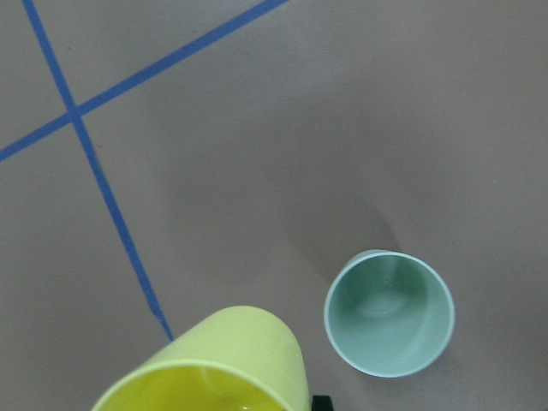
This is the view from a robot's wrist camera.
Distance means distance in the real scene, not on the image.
- est. distance point x=157, y=180 to point x=88, y=100: 9.8 centimetres
- farther from camera (point x=412, y=282 vs point x=88, y=100): Point x=88, y=100
- distance from camera to point x=157, y=180: 35.4 centimetres
- camera-to-point x=71, y=252 distance: 36.8 centimetres
- camera depth of point x=476, y=90: 31.2 centimetres
- direct distance point x=412, y=282–point x=269, y=247: 12.0 centimetres
